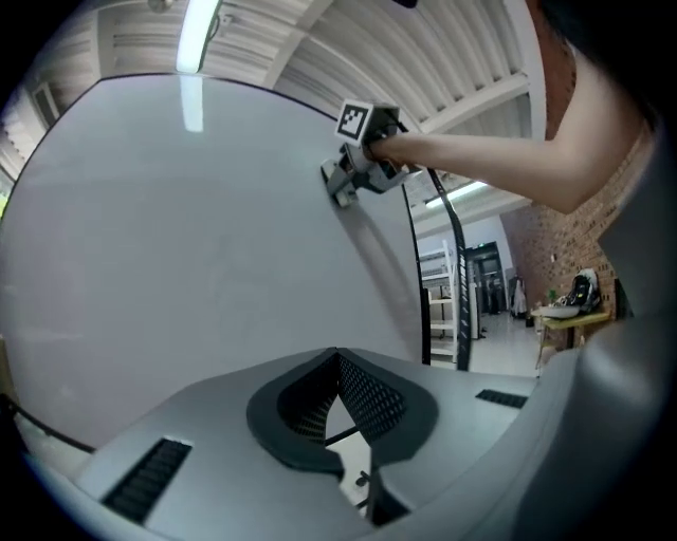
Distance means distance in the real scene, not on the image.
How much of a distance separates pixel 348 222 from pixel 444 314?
382.8 cm

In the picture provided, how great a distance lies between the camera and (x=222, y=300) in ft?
0.670

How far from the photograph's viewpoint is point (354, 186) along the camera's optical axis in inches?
12.45

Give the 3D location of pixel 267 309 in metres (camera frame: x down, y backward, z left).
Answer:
(0.065, -0.239, 0.116)

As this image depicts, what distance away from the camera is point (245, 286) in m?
0.227

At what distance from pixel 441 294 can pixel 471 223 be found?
1.679 meters

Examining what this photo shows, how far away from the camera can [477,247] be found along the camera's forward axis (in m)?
2.897

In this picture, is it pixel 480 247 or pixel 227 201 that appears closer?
pixel 227 201

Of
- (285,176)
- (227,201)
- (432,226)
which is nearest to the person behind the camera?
(227,201)

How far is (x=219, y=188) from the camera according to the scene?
0.219 meters

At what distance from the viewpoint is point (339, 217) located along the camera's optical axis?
35.0 centimetres

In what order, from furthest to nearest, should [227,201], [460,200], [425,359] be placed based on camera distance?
[460,200] > [425,359] > [227,201]

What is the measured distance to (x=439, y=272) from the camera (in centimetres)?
288.4

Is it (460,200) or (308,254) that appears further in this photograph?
(460,200)

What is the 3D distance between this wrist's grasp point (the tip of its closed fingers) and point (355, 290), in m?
0.233

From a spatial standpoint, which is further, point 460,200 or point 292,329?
point 460,200

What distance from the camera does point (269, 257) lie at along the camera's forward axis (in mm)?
254

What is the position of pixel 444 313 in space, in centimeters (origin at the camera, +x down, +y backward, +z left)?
(100.6, -315.7, -238.1)

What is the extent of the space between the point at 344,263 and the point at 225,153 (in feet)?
1.080

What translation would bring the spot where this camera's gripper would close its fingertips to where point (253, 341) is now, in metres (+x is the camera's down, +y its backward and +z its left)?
(0.060, -0.108, 0.142)

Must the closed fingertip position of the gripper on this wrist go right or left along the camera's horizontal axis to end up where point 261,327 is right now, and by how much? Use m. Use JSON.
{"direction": "left", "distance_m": 0.130}

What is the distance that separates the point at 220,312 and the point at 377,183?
1.084 feet

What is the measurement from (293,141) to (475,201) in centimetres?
367.4

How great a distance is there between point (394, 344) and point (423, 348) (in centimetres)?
15.2

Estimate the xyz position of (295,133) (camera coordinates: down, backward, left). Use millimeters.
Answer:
(-342, -324, 110)

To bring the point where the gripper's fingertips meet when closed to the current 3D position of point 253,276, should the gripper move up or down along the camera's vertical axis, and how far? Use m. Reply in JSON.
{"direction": "up", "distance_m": 0.042}

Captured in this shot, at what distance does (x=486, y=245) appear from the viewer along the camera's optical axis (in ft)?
9.420
